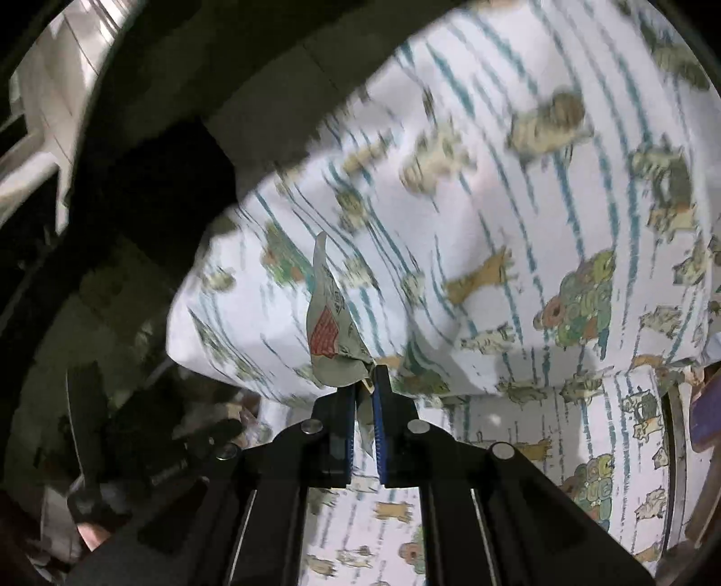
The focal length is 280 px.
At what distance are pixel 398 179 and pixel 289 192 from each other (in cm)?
12.3

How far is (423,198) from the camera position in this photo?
125 mm

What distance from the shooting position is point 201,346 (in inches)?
13.26

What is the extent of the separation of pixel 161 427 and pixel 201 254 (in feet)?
1.36

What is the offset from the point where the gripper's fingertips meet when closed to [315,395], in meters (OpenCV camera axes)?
(-0.057, 0.084, 0.205)

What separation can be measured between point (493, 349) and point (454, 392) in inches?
3.44

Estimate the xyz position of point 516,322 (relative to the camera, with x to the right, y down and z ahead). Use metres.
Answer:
(0.099, 0.014, 0.154)

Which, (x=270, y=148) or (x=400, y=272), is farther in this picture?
(x=270, y=148)

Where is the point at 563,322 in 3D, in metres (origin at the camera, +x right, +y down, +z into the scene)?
(0.134, 0.014, 0.145)

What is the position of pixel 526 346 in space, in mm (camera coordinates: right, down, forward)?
(118, 32, 168)

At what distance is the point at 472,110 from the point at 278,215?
20.9cm

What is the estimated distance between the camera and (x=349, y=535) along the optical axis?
230 mm

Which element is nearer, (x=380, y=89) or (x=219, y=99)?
(x=380, y=89)

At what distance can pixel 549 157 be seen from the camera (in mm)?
87

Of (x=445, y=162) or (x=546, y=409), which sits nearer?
(x=445, y=162)

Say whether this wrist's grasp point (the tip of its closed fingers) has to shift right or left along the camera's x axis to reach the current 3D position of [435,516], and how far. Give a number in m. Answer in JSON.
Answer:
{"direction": "right", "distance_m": 0.017}

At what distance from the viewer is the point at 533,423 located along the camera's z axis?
8.77 inches

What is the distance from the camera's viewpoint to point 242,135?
1.514 feet

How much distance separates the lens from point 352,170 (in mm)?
179

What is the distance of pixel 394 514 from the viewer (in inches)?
9.04

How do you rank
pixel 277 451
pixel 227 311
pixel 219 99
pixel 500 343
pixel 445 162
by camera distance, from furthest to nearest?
pixel 219 99
pixel 227 311
pixel 500 343
pixel 445 162
pixel 277 451

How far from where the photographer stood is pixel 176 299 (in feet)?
1.20

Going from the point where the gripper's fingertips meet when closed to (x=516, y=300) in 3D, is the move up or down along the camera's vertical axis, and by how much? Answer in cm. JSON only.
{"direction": "up", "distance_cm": 3.6}

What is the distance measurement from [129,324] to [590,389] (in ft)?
3.28

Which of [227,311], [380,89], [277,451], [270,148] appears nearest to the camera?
[277,451]

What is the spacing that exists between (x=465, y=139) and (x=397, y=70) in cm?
6.6

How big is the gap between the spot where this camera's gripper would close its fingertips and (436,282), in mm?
61
